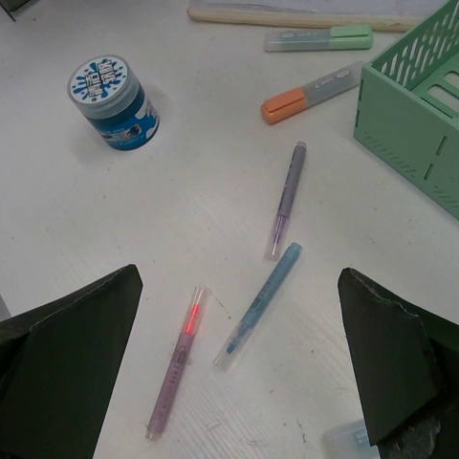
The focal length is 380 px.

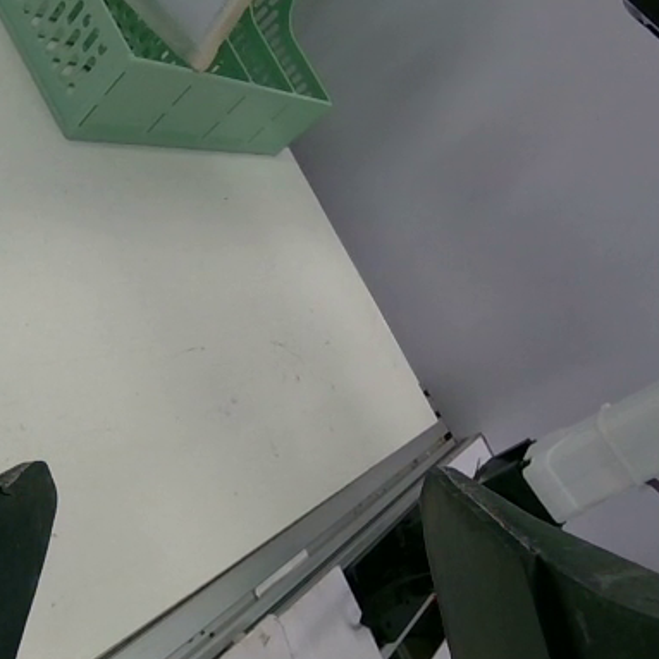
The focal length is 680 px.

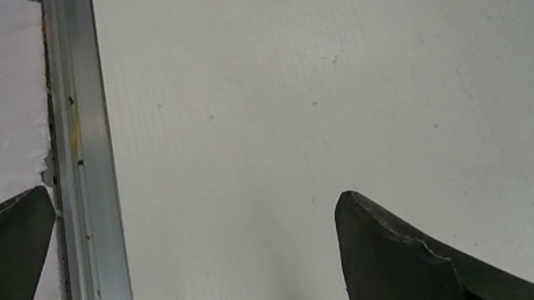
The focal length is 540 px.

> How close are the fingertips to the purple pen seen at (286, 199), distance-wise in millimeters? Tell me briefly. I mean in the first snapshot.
The distance separating the purple pen seen at (286, 199) from the fingertips is 201 millimetres.
